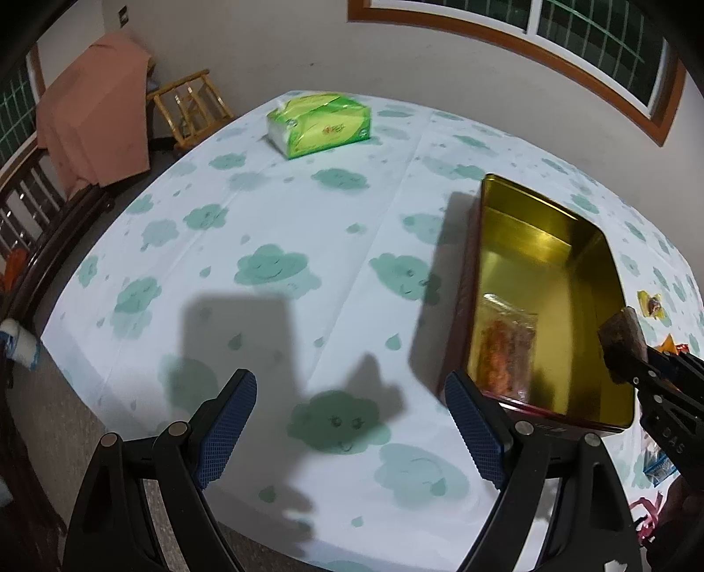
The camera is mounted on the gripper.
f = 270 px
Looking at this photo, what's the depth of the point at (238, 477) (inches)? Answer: around 5.7 in
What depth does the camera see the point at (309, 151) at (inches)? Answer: around 12.9 in
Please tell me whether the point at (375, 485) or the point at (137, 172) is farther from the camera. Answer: the point at (137, 172)
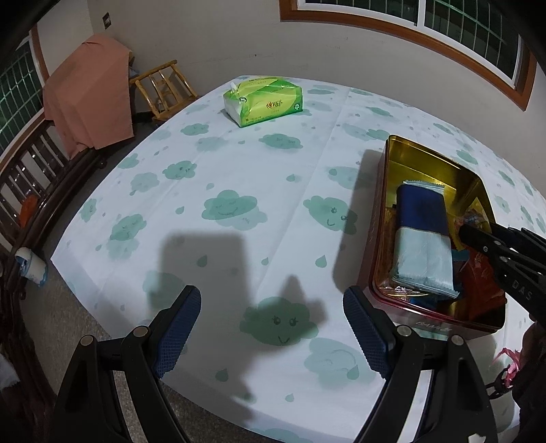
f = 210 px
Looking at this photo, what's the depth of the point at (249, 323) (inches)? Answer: around 6.9 in
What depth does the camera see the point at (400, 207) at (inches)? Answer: around 6.6 in
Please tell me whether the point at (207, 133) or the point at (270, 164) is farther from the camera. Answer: the point at (207, 133)
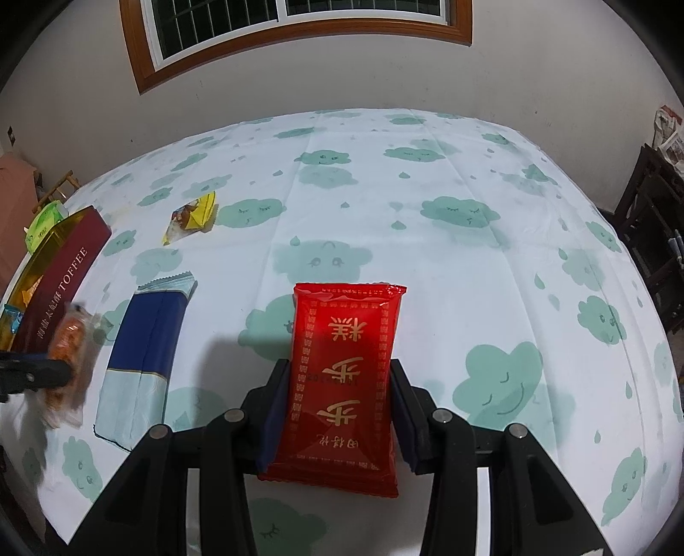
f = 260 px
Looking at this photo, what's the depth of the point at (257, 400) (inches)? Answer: around 3.3 in
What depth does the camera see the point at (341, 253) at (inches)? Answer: around 7.0 in
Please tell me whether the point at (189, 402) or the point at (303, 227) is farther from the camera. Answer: the point at (303, 227)
